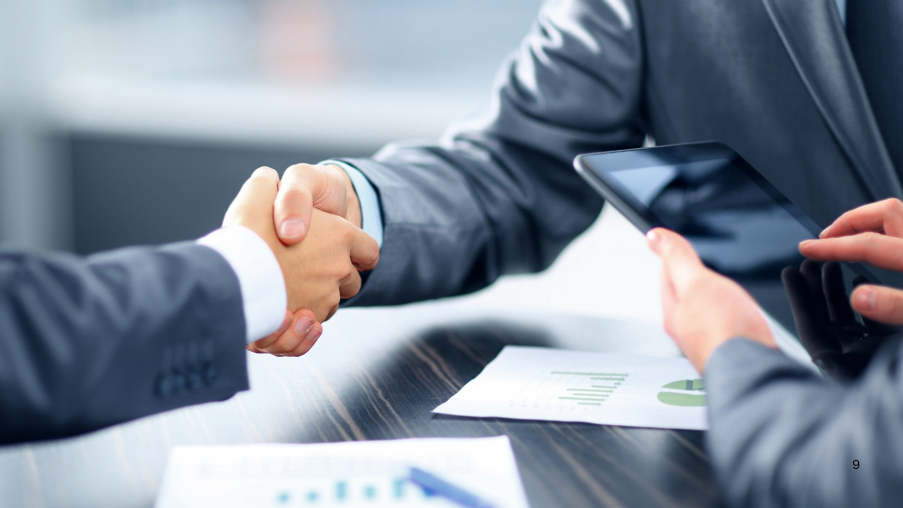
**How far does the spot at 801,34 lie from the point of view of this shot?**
Around 86.2 cm.

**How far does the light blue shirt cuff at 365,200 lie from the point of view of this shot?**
Around 86.8 cm.

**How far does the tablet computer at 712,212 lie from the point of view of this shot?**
Around 68.0 cm.

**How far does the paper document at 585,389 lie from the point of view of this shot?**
Around 69.0 cm.

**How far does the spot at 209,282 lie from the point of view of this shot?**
Around 60.4 cm.

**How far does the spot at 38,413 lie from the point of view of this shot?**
Around 54.8 cm.

